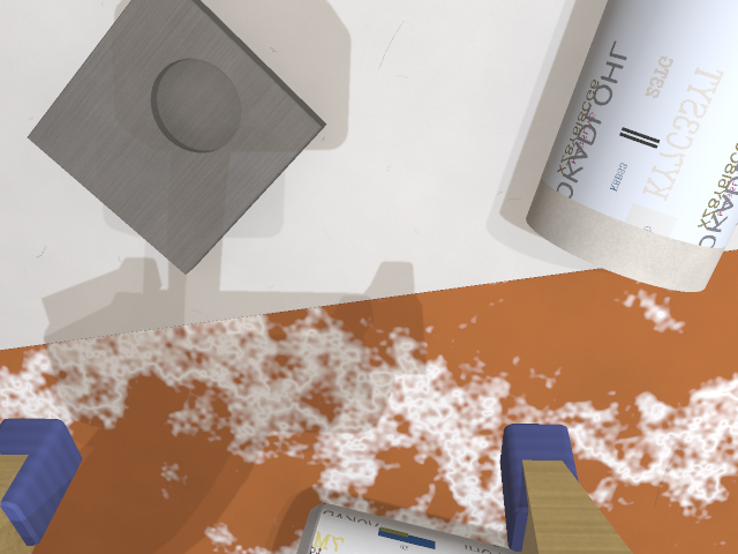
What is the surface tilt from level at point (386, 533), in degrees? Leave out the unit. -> 83
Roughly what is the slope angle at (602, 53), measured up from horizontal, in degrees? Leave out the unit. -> 72
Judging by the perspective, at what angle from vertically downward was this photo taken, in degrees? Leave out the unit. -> 21
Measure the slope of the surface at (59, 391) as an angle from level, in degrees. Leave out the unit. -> 0
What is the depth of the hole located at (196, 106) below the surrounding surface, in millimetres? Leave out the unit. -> 5
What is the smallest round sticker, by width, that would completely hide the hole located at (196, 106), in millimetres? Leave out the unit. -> 33
